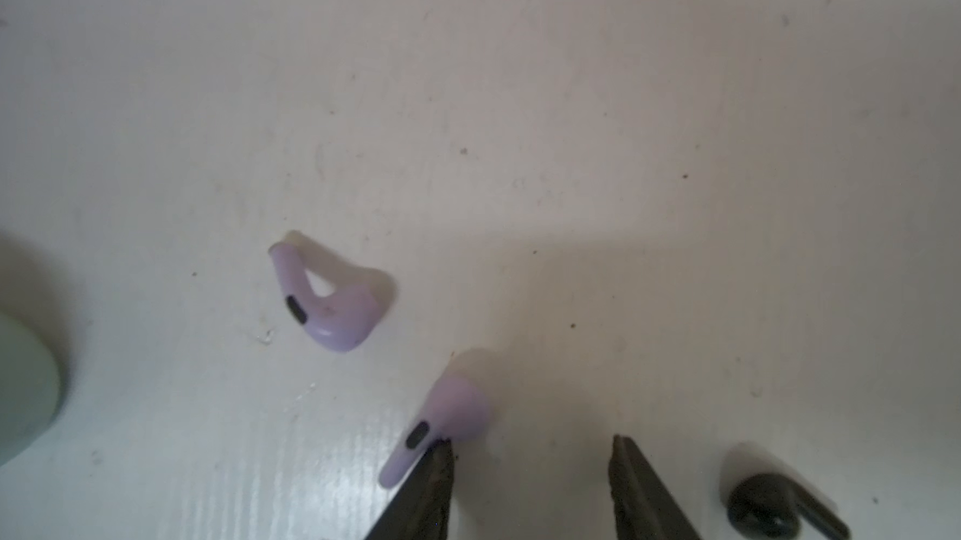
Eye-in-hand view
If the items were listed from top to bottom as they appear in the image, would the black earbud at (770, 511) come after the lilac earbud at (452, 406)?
yes
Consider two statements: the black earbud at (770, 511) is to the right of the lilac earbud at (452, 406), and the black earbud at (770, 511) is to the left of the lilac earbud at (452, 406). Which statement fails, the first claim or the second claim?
the second claim
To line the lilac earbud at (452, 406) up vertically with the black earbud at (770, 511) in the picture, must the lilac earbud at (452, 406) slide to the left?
no
